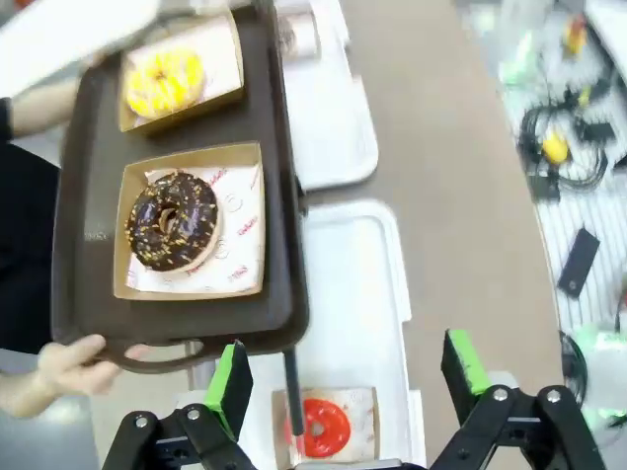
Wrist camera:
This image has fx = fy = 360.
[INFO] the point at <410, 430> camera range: 0.44 m
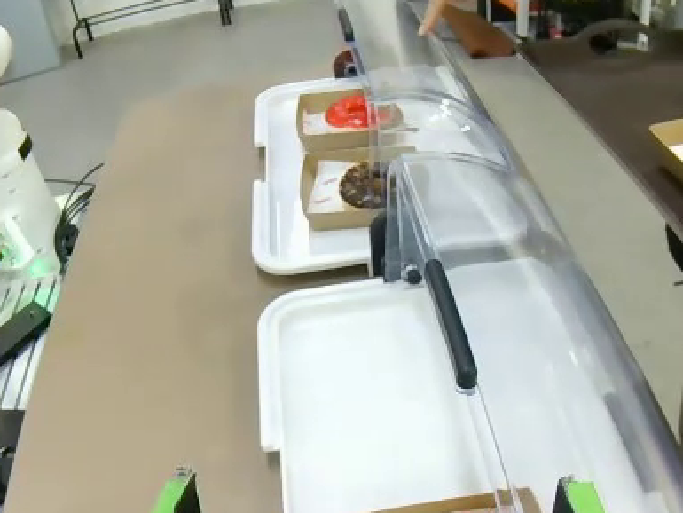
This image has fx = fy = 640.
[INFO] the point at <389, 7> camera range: 0.82 m
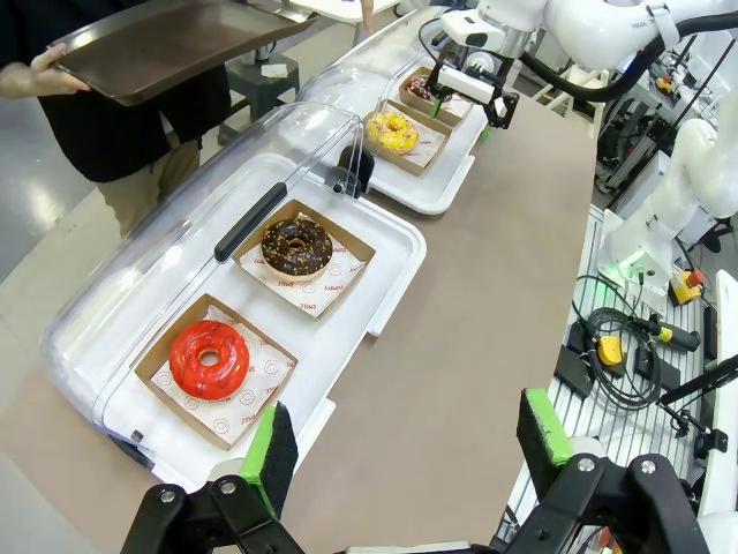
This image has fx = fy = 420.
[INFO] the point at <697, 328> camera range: 0.84 m
